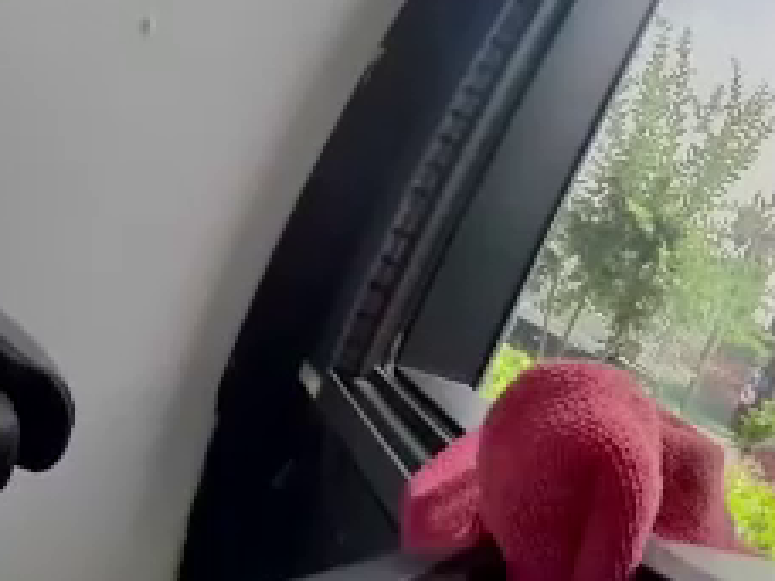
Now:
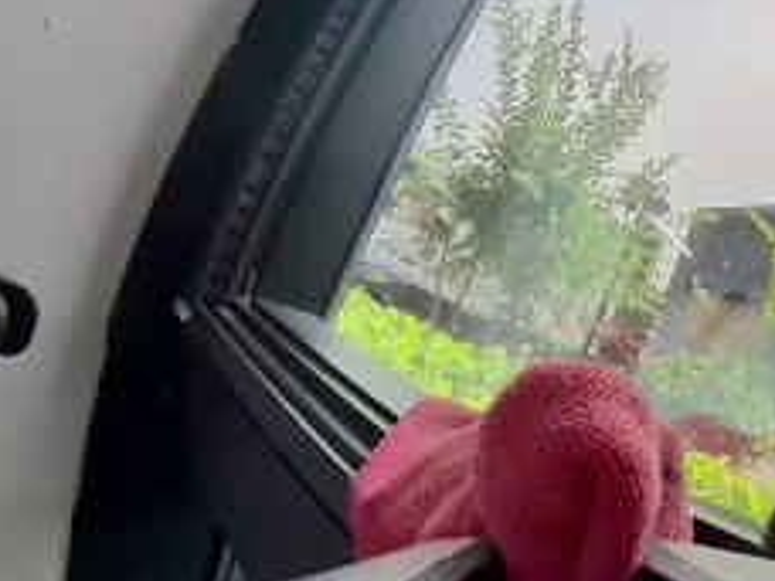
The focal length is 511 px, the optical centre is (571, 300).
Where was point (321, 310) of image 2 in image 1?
[474, 377]
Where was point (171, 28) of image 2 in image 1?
[303, 43]
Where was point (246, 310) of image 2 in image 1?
[387, 381]
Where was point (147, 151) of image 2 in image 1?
[273, 186]
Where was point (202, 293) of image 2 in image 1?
[335, 360]
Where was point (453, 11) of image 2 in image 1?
[623, 32]
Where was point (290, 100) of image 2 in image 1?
[446, 129]
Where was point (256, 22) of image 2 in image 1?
[401, 39]
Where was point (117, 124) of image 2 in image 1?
[237, 153]
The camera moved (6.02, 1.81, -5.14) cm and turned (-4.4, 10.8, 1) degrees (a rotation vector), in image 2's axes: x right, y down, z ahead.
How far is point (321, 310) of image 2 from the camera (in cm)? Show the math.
Match in image 1: (474, 377)
Lens distortion: too large to triangulate
Depth ≈ 33.4 cm
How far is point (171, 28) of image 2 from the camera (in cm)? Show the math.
Match in image 1: (303, 43)
Lens distortion: too large to triangulate
Depth ≈ 24.1 cm
